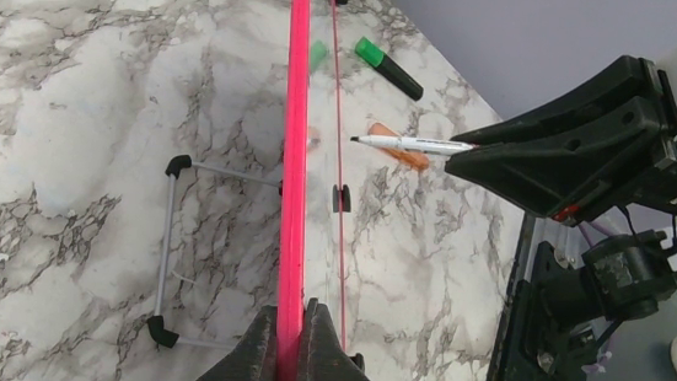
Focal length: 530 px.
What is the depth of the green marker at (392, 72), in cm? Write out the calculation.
Real size ≈ 10.5 cm
Edge pixels: (357, 42), (420, 96)
Size in pixels = √((420 - 357)² + (96 - 42)²) = 83 px
Depth = focal length × real size / size in pixels = 530 × 10.5 / 83 = 67.0 cm
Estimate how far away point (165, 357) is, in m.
0.358
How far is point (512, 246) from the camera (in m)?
0.677
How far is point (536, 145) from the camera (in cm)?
33.7
